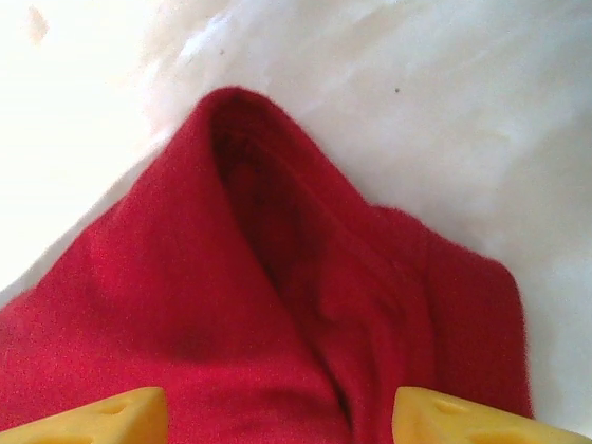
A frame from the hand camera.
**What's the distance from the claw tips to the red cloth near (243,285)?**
~3.4 cm

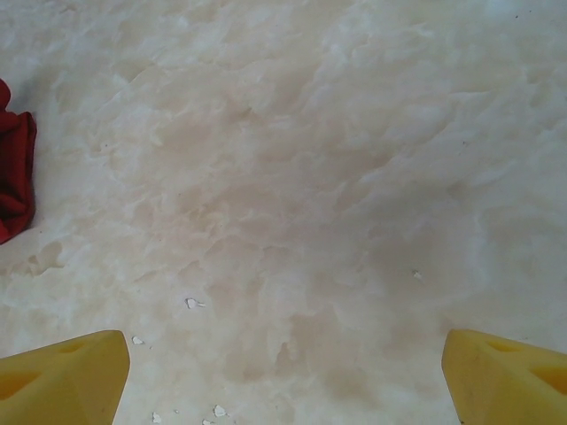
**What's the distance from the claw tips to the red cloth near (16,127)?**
~39.9 cm

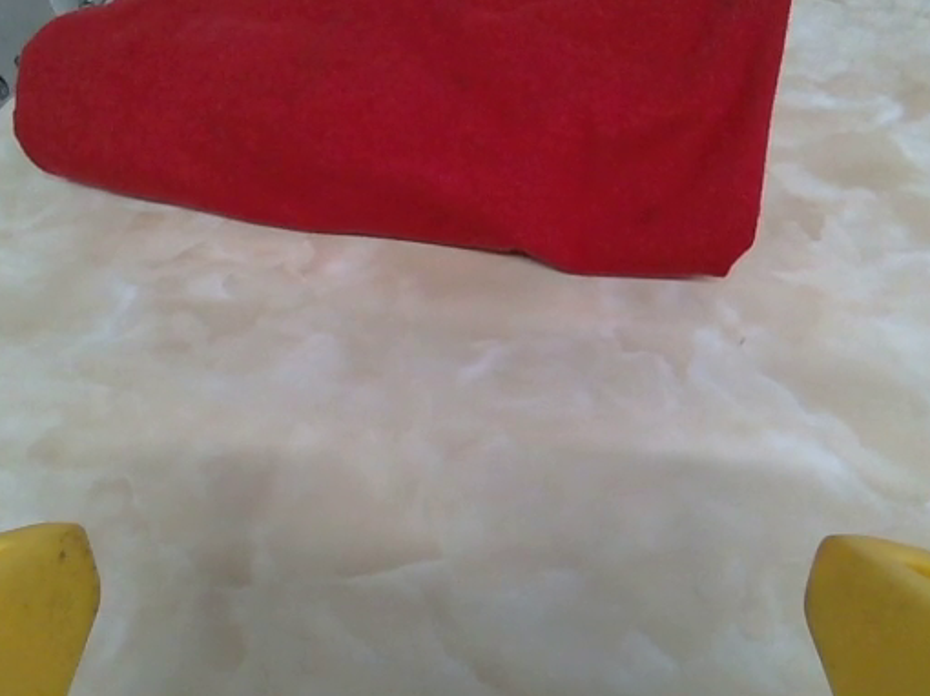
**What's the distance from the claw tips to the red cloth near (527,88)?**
~15.3 cm

